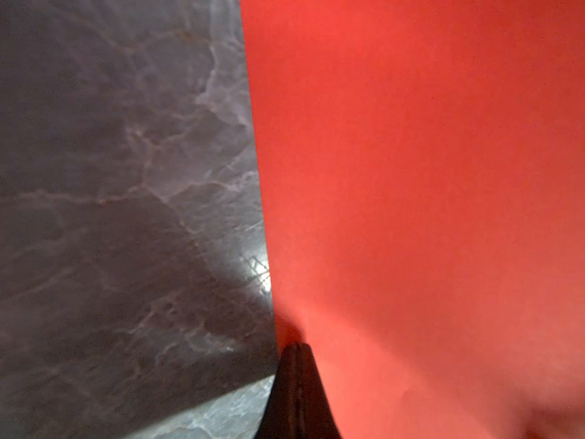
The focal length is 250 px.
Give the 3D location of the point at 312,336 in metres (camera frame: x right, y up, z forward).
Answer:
(0.008, -0.043, 0.097)

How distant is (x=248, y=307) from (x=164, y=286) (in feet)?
0.088

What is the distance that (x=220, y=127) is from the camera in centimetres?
6.3

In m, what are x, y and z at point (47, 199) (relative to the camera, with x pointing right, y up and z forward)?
(-0.053, 0.004, 0.054)

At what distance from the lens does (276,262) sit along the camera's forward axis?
0.082 metres

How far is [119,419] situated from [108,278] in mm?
45

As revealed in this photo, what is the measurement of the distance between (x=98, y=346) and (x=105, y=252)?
2.6 cm

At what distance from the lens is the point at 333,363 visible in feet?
0.336

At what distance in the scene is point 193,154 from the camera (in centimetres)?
6.3

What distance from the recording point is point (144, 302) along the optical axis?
6.9 cm

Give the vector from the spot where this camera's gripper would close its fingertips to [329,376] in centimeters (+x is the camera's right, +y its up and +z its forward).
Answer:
(1.4, -1.2, 0.9)

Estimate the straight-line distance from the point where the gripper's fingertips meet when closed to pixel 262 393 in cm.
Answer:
1.9

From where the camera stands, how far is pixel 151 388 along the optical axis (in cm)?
7.7

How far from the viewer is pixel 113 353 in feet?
0.228

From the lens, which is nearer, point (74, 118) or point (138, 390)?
point (74, 118)

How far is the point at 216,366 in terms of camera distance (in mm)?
85

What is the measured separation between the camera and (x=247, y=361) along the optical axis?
0.089 metres

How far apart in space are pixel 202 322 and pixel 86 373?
3.1 centimetres

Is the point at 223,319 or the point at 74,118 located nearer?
the point at 74,118

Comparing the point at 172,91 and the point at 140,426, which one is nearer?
the point at 172,91

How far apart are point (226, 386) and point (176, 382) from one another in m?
0.017

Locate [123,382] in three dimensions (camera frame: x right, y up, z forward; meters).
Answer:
(-0.049, -0.045, 0.073)

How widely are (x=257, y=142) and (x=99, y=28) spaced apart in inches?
1.49
